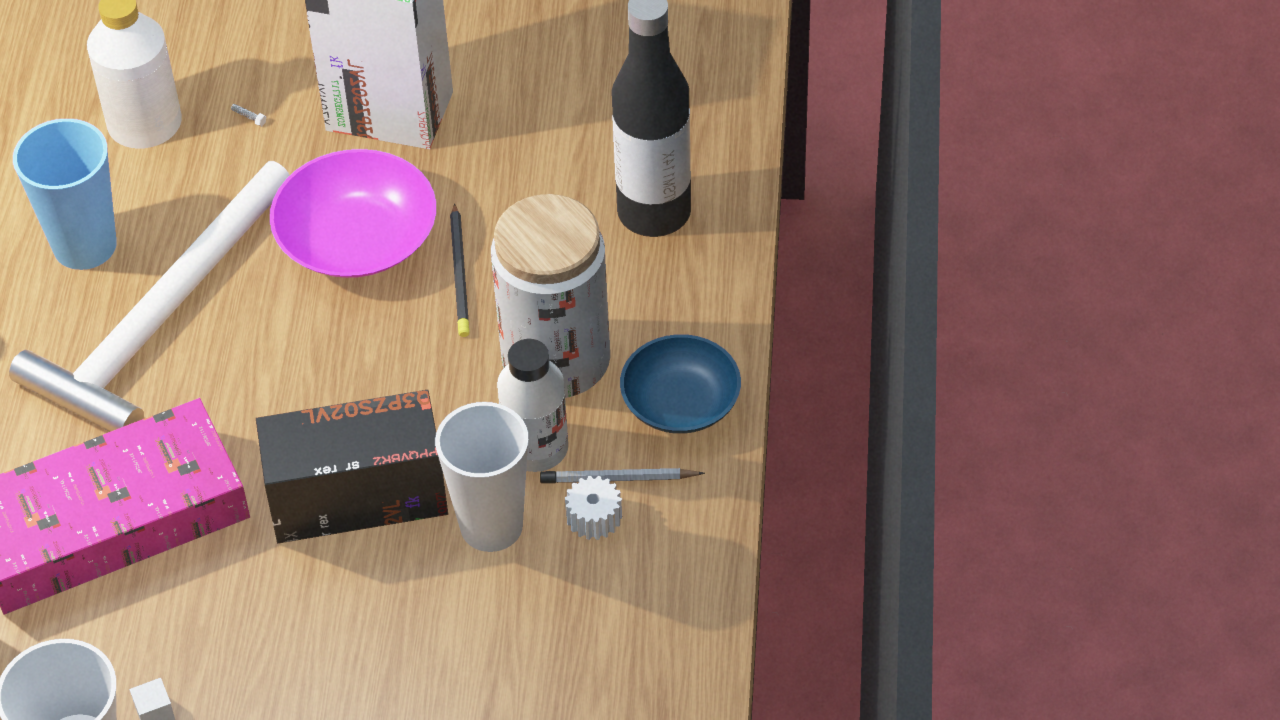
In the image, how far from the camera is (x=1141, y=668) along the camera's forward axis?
2935mm

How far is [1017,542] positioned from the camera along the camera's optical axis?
9.945 ft

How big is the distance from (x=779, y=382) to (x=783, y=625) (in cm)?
31.1

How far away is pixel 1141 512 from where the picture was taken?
3.051 metres

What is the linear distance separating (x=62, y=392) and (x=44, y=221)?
0.484 ft

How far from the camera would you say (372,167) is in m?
2.370

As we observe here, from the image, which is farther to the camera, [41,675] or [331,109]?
[331,109]

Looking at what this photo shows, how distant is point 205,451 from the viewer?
217.3cm

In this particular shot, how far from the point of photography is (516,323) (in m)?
2.180

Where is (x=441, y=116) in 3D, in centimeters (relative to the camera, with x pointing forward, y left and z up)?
(242.4, 16.4, 20.2)

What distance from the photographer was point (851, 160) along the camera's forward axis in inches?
132.30

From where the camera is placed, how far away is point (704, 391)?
224.4 centimetres

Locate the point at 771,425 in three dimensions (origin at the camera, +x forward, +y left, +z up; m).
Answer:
(3.131, -0.141, -0.070)

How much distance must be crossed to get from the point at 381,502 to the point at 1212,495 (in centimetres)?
120.3

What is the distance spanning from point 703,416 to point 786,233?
109.0cm

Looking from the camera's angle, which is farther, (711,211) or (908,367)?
(711,211)

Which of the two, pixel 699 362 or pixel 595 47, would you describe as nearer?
pixel 699 362
